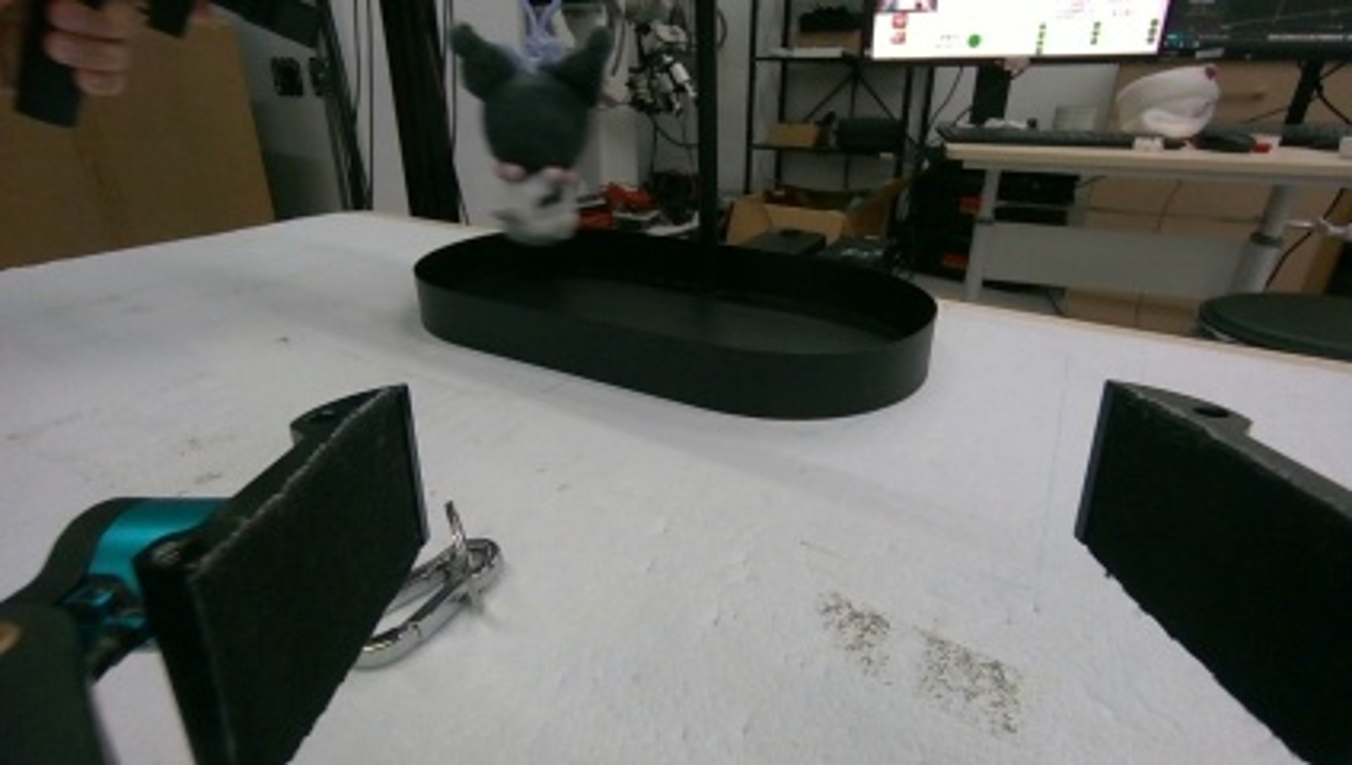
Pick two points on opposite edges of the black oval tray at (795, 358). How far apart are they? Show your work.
True span ~ 25.4 cm
Opposite edges: (419, 287), (928, 356)
Span in the image = sqrt((928 - 419)**2 + (356 - 287)**2) = 514 px
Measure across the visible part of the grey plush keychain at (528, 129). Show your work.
True span ~ 10.5 cm
Opposite edges: (526, 243), (530, 65)
Span in the image = sqrt((530 - 526)**2 + (243 - 65)**2) = 178 px
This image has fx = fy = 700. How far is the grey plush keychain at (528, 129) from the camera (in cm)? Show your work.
Distance = focal length * true span / span in the image = 700 * 10.5 / 178 = 41.3 cm
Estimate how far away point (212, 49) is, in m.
1.75
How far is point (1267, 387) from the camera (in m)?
0.32
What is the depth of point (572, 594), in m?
0.19
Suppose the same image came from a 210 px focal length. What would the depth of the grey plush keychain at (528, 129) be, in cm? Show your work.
Distance = focal length * true span / span in the image = 210 * 10.5 / 178 = 12.4 cm
